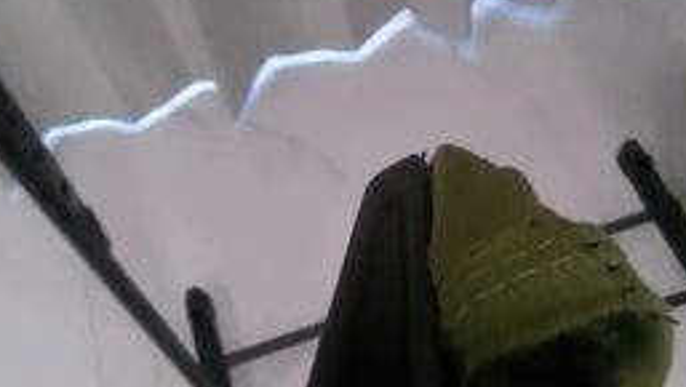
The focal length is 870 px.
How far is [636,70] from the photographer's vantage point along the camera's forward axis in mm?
1475

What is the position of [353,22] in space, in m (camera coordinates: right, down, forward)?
(0.022, -0.297, 1.516)

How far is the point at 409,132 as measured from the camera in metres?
1.46

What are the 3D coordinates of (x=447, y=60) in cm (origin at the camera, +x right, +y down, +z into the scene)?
(18.8, -23.7, 154.3)

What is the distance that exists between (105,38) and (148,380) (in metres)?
0.54

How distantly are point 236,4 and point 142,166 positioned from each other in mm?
322

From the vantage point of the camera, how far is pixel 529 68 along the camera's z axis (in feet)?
4.95

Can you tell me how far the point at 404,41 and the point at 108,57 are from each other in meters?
0.52

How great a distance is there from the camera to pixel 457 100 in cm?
149.2

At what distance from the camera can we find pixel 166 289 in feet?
4.47

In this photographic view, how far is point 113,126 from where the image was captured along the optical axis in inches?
61.09

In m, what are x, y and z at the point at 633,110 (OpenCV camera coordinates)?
(0.485, -0.137, 1.430)

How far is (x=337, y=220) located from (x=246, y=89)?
31.5cm

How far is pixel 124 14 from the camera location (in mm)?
1380

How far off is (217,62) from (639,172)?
27.67 inches

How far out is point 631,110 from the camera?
4.696 feet

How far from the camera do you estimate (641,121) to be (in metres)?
1.42

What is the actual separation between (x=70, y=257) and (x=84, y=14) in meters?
0.39
